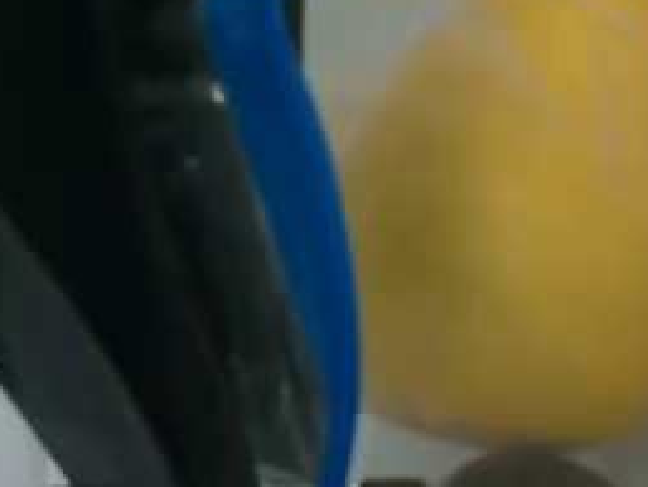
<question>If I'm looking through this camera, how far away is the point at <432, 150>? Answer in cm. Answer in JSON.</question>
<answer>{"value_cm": 23.2}</answer>
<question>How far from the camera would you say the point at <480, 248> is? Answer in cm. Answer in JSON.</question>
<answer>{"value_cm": 22.9}</answer>
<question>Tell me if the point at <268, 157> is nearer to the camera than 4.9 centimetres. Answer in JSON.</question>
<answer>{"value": false}</answer>
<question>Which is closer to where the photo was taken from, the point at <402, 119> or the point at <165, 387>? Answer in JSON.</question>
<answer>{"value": "point at <165, 387>"}</answer>
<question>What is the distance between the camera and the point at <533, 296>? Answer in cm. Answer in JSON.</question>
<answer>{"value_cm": 22.9}</answer>
